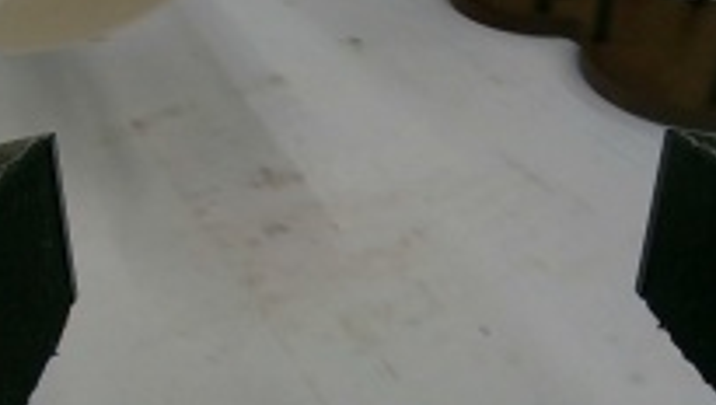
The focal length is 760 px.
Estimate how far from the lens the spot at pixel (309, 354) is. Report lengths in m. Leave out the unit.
0.231
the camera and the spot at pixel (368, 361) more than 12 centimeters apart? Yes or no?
yes
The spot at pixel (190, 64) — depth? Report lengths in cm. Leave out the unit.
36.9
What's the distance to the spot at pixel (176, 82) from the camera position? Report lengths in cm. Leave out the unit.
35.5
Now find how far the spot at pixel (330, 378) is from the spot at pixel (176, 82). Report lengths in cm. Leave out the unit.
18.8
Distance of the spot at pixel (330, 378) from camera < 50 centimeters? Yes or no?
yes
